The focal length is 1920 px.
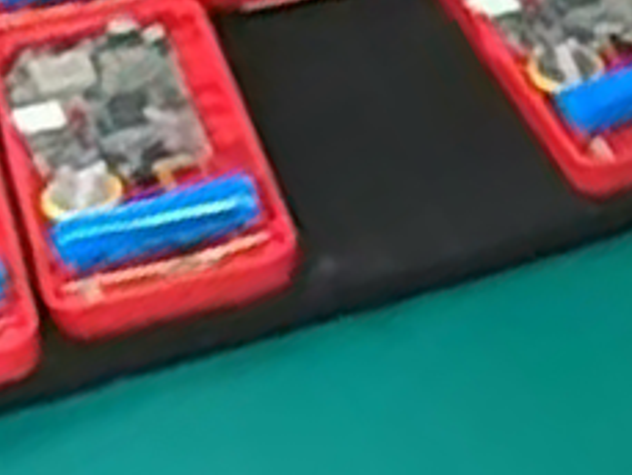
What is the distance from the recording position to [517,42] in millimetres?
537

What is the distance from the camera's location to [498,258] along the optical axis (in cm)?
49.5

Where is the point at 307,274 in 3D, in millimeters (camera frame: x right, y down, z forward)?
(-2, 9, 487)

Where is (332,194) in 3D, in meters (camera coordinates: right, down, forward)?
(0.004, -0.011, 0.498)

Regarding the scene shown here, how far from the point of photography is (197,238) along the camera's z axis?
0.485m

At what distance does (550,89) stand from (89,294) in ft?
0.448

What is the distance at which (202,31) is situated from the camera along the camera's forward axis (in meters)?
0.561

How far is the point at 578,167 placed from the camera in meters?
0.501

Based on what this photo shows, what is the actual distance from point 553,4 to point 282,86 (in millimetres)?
83

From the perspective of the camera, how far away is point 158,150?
0.520 m

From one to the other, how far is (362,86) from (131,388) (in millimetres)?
107

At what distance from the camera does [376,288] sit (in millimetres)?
491

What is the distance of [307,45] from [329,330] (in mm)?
102

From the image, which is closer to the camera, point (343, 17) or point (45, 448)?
point (45, 448)

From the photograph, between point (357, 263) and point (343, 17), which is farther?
point (343, 17)

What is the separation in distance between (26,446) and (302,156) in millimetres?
103

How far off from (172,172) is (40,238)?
0.041 m

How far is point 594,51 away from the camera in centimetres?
53.3

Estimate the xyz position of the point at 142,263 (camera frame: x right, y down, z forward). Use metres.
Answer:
(-0.043, 0.007, 0.484)

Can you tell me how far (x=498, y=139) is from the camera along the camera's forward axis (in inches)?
19.96

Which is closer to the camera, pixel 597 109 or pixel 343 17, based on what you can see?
pixel 597 109
